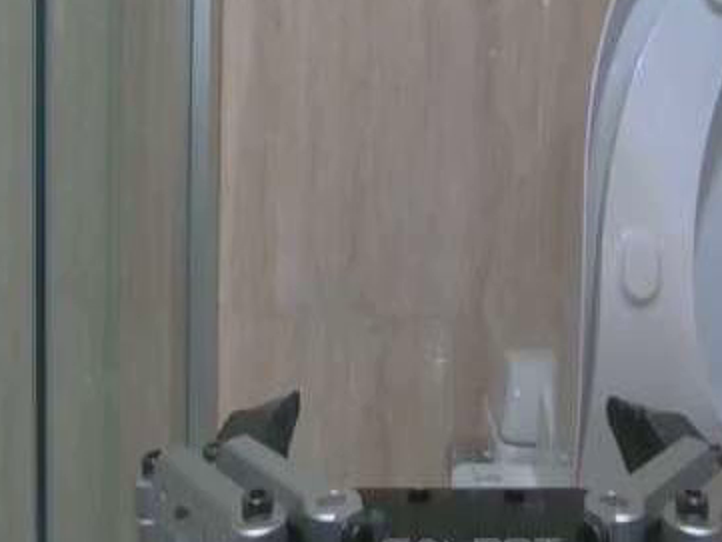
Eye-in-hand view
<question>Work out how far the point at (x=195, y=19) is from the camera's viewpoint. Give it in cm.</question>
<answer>Roughly 77 cm.</answer>
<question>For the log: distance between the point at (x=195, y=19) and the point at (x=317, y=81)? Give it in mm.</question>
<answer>Roughly 155 mm in a straight line.</answer>
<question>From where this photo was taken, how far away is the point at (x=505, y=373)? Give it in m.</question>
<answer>About 0.76 m.</answer>
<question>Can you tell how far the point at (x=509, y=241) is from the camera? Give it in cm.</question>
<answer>Somewhere near 84 cm.</answer>
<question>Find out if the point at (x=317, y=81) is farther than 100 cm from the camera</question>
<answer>nope</answer>
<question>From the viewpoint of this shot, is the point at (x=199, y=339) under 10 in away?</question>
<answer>nope</answer>
